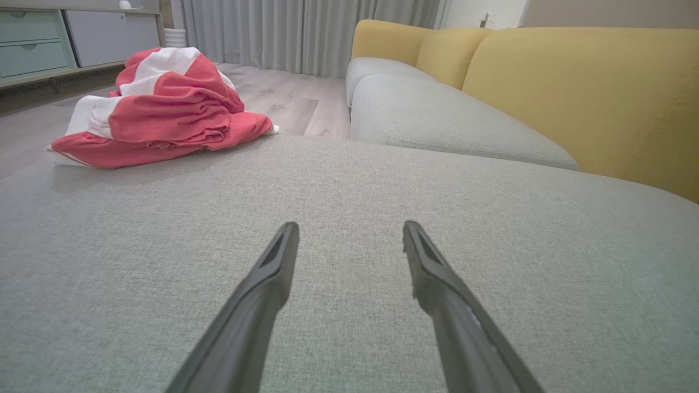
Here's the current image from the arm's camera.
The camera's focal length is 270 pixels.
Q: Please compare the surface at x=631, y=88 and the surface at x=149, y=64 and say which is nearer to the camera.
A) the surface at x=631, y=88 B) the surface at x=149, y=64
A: B
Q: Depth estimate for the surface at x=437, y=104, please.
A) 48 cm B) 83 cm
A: B
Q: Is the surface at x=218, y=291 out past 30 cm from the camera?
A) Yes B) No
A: B
